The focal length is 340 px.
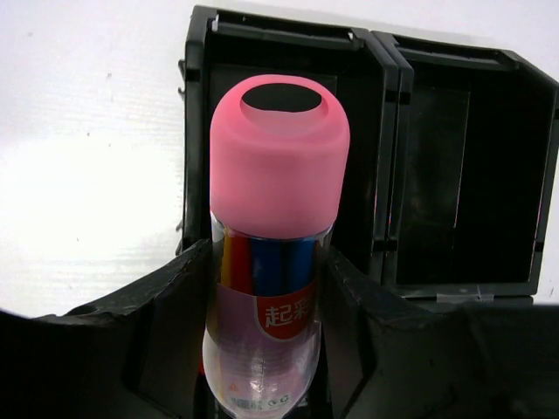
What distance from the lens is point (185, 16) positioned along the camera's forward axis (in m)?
0.245

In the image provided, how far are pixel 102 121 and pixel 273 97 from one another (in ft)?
0.597

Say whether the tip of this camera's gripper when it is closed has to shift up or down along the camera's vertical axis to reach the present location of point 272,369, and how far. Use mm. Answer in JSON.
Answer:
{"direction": "down", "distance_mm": 44}

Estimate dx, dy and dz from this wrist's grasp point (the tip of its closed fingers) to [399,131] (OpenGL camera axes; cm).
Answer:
(7.7, 6.5, -5.4)

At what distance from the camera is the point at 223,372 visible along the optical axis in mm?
137

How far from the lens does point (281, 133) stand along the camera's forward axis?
105mm

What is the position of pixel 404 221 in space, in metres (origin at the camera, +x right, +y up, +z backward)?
(0.108, -0.007, -0.294)

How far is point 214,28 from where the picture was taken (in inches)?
8.24

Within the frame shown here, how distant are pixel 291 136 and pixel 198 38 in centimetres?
11.3

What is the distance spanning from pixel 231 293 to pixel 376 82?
0.157 meters

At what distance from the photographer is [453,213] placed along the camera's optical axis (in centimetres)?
30.3

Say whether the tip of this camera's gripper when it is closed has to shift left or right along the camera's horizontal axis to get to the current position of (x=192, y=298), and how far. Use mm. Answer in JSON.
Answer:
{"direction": "left", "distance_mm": 21}

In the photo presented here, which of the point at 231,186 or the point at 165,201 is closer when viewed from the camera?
the point at 231,186

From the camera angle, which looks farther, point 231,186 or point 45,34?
point 45,34

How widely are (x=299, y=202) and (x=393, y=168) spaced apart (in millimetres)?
114

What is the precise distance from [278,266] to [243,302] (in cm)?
1.9

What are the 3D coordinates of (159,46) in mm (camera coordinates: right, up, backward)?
(-86, 119, -245)

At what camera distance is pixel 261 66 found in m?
0.254

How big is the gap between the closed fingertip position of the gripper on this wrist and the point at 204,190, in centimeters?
5.9

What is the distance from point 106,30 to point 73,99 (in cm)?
5.3

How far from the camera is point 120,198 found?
252 millimetres

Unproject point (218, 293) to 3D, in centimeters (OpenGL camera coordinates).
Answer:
(-2.3, -3.0, -12.8)

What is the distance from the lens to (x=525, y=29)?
0.299m

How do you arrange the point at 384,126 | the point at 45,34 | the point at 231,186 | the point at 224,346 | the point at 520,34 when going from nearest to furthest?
the point at 231,186
the point at 224,346
the point at 384,126
the point at 45,34
the point at 520,34

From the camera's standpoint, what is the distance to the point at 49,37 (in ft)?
0.759

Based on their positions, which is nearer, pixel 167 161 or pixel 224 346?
pixel 224 346

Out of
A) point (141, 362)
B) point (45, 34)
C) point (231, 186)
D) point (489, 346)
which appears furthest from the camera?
point (45, 34)
